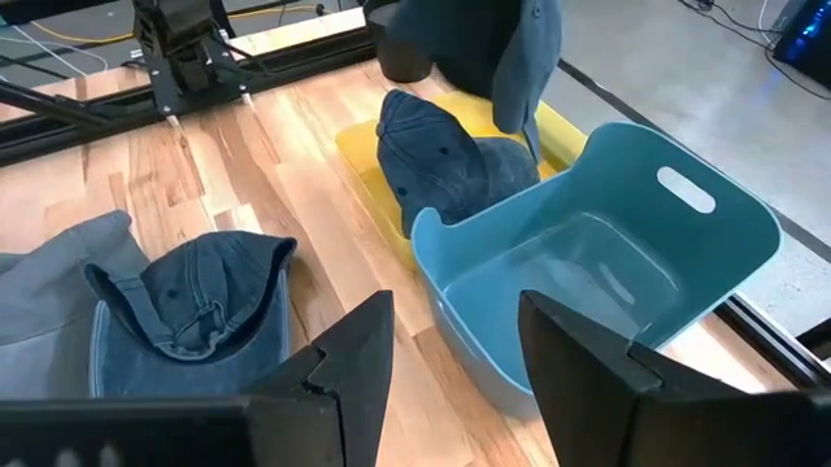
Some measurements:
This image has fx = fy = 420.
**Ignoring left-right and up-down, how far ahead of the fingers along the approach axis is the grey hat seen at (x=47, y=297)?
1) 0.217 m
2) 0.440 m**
1

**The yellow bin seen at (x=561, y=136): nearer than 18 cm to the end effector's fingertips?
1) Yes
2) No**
2

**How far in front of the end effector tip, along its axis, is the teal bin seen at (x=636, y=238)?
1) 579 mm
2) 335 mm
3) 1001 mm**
2

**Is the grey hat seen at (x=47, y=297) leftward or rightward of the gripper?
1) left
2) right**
1

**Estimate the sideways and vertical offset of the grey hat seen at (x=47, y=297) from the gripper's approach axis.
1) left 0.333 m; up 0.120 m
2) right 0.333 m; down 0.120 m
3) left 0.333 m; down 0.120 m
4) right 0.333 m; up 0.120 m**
3

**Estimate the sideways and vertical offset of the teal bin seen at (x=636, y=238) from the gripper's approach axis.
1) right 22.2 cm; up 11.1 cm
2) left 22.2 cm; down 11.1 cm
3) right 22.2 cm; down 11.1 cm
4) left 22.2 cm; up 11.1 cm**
3

